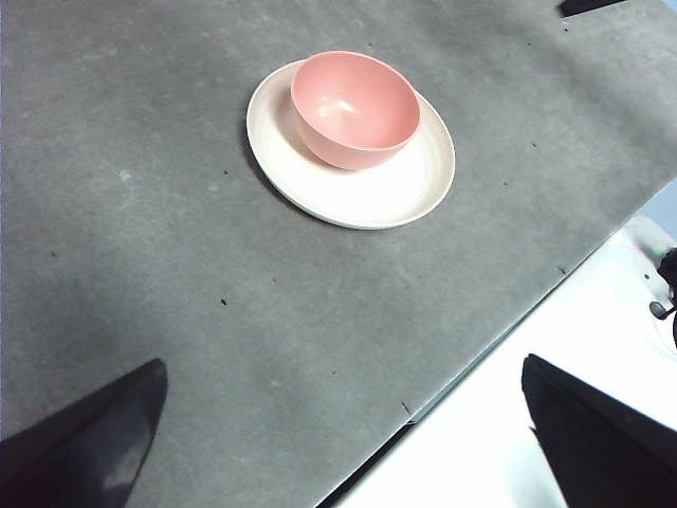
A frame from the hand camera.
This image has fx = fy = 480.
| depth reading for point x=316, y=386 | 35.1 cm |
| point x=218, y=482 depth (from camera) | 30.6 cm |
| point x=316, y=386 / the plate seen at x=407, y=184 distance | 21.3 cm |
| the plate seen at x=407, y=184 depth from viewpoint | 46.1 cm |
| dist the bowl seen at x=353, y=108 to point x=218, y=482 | 35.3 cm |
